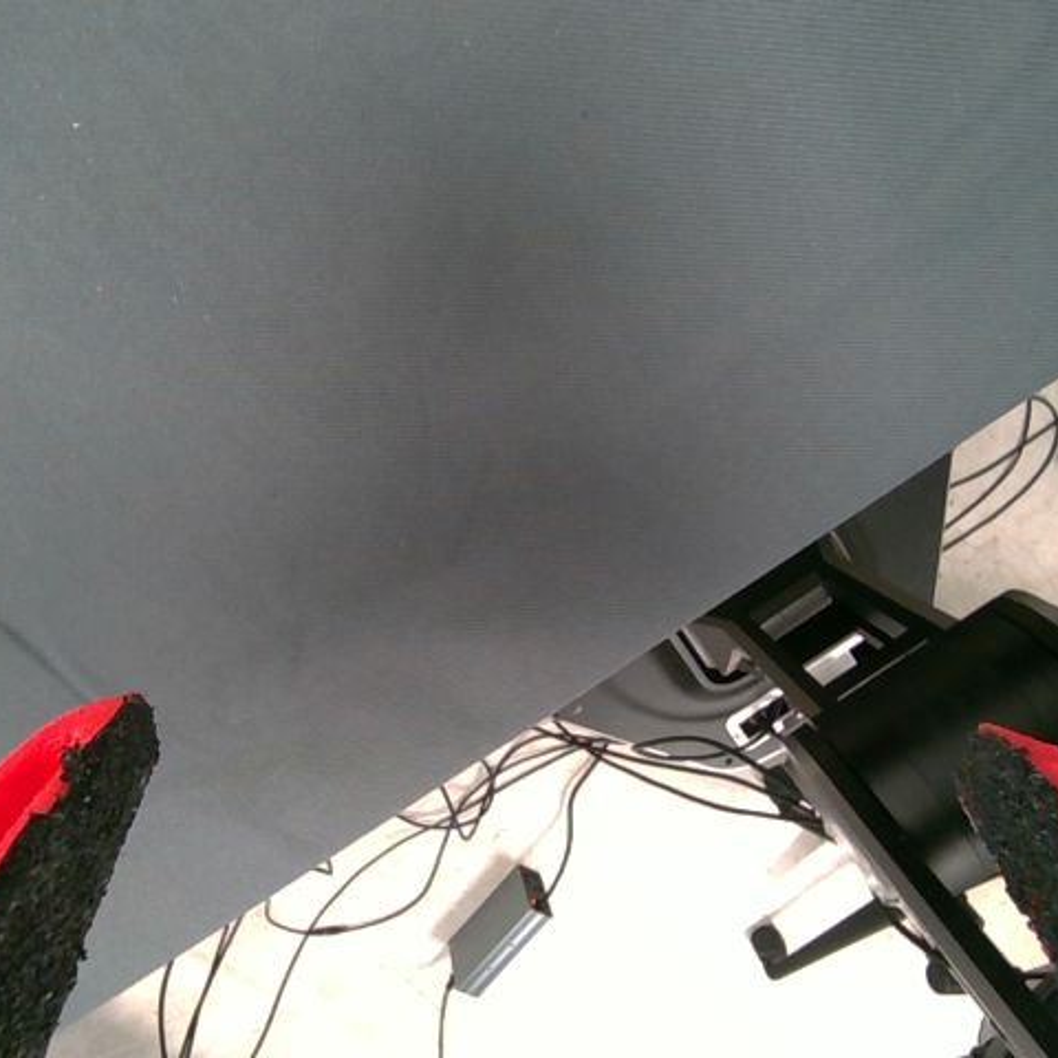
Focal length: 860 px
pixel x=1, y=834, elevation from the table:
5.3 inches.
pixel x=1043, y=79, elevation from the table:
0.0 inches.
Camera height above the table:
7.7 inches.
